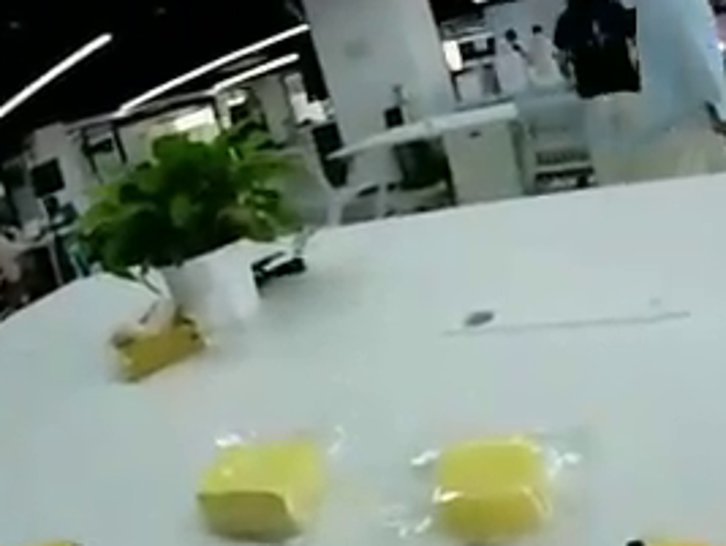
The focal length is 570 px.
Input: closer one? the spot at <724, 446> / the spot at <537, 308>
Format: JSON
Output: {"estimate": "spot at <724, 446>"}
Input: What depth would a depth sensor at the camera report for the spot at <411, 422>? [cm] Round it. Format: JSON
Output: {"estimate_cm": 51}
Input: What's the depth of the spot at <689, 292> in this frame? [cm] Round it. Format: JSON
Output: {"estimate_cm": 58}
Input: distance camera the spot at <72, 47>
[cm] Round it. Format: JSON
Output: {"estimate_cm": 482}
